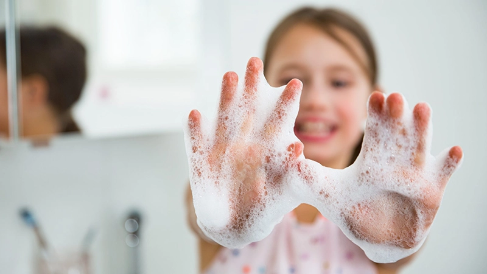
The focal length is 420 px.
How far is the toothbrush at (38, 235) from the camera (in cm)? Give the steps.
Opposite edges: (20, 208), (49, 258)
Actual size parallel to the image plane ≈ 11.2 cm
Size in the image = sqrt((49 - 20)^2 + (258 - 208)^2) = 58 px
Depth = focal length * actual size / size in the image = 420 * 11.2 / 58 = 81.1 cm
